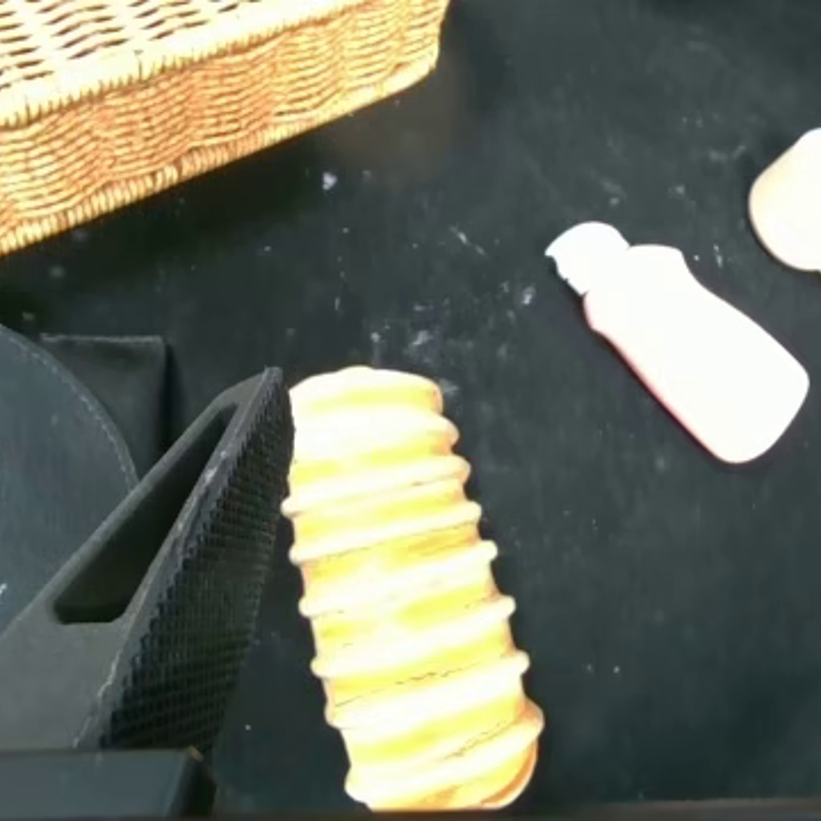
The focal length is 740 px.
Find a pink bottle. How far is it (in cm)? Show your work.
Location: (724, 375)
Edge pixels: (575, 229), (782, 435)
Apparent size = √((782 − 575)² + (435 − 229)²) = 292 px
True size ≈ 11.6 cm
Distance from the camera = focal length × true size ÷ apparent size = 740 × 11.6 ÷ 292 = 29.4 cm
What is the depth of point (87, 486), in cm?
20.8
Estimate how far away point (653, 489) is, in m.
0.298
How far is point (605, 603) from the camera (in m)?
0.277
